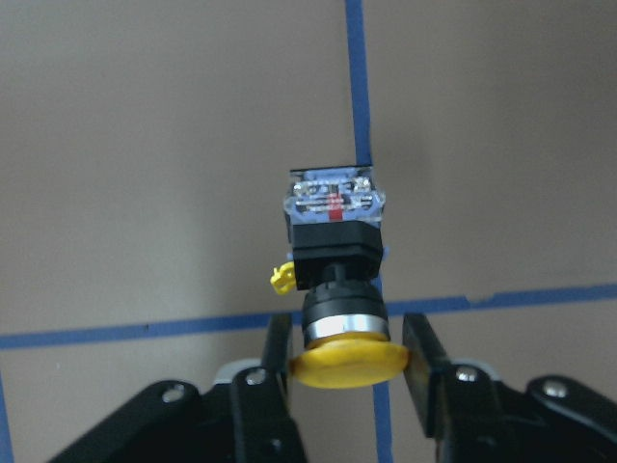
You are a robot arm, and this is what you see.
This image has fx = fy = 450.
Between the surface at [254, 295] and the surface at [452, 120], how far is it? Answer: Just about 15.0 centimetres.
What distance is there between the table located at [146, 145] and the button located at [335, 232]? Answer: Straight line: 16.1 centimetres.
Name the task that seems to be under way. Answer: Picking up or placing a component
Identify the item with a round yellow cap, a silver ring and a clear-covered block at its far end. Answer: A push-button switch
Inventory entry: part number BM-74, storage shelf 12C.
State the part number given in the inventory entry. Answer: The part number is BM-74.
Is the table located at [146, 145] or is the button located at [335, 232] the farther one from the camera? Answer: Looks like the table.
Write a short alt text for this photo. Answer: A black gripper holds a push-button switch above a plain surface marked with blue lines.
